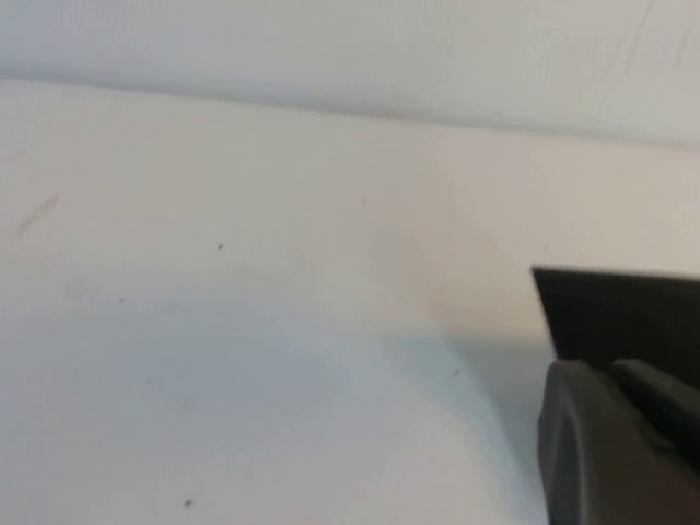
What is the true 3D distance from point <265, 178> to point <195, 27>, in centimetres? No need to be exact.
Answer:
Somewhere around 17 centimetres.
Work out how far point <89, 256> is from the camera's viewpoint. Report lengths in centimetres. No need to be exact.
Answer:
I'd say 48 centimetres.
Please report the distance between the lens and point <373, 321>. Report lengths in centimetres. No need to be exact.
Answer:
Close to 45 centimetres.
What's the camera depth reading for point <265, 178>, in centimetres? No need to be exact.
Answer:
The camera is 60 centimetres from point <265, 178>.
